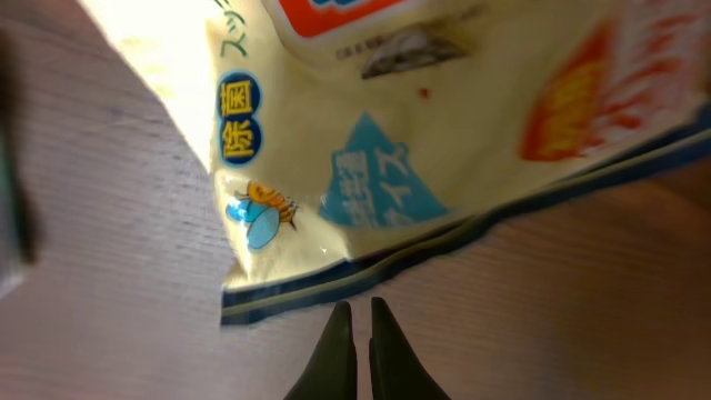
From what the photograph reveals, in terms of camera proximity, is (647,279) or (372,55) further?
(647,279)

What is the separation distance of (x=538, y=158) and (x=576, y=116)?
0.018 meters

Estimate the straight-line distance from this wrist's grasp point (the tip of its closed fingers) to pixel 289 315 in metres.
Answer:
0.069

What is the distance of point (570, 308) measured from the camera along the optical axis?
172mm

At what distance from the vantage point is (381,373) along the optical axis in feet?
0.200

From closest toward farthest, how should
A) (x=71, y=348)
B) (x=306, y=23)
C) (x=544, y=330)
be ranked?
(x=306, y=23) < (x=71, y=348) < (x=544, y=330)

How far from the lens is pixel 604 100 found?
121 millimetres

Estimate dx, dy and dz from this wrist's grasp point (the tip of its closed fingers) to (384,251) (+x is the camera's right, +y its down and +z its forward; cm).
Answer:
(1.3, -1.4, 4.6)

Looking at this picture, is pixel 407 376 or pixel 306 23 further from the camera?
pixel 306 23

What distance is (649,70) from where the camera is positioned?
11.7cm

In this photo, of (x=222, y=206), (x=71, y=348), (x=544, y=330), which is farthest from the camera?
(x=544, y=330)

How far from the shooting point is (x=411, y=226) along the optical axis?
0.445ft

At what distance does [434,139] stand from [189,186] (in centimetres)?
8.5

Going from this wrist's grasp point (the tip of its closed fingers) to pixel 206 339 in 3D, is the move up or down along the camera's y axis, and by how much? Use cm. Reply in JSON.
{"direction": "down", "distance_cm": 2.8}

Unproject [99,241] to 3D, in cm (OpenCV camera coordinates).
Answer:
(-9.2, 1.6, 13.0)

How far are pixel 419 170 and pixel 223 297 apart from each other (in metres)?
0.094

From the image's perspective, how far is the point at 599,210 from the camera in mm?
145

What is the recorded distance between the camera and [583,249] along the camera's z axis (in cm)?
15.4

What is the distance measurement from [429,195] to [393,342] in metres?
0.070

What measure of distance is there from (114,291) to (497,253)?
0.156 metres

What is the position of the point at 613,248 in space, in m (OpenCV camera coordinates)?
(0.114, 0.022, 0.156)

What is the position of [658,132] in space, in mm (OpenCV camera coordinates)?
(111, -24, 129)

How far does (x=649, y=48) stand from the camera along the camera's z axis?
0.114 m

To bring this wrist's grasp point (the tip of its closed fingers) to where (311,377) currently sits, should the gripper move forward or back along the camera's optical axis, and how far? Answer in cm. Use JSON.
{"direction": "back", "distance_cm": 3.5}

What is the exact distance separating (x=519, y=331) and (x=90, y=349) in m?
0.197

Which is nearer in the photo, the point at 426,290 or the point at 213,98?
the point at 213,98

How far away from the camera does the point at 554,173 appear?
0.133 m
